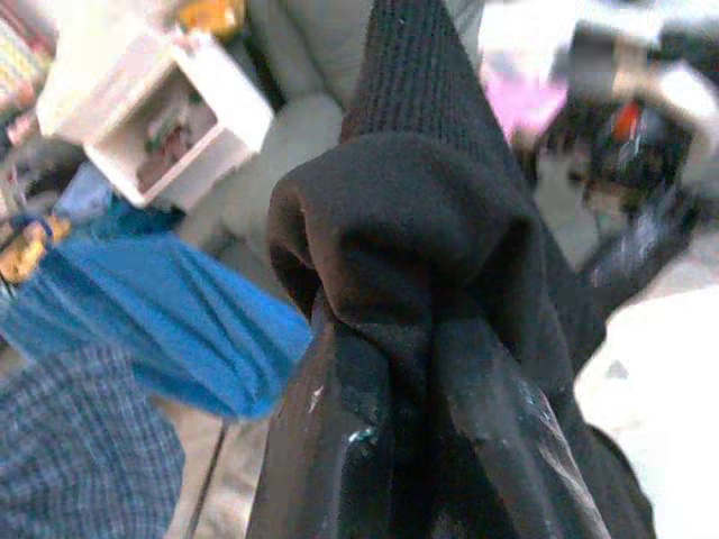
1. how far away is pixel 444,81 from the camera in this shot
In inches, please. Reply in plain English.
Seen from the camera, pixel 444,81 lies at a depth of 3.6 inches.
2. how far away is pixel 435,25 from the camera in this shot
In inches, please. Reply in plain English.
Seen from the camera, pixel 435,25 lies at a depth of 3.9 inches.
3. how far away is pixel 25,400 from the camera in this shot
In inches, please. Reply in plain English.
Seen from the camera, pixel 25,400 lies at a depth of 23.1 inches.
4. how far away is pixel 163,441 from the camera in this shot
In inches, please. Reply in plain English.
Seen from the camera, pixel 163,441 lies at a depth of 26.9 inches.
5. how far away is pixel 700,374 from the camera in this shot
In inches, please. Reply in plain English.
Seen from the camera, pixel 700,374 lies at a depth of 31.4 inches.
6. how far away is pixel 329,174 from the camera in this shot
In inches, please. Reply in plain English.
Seen from the camera, pixel 329,174 lies at a depth of 2.9 inches.
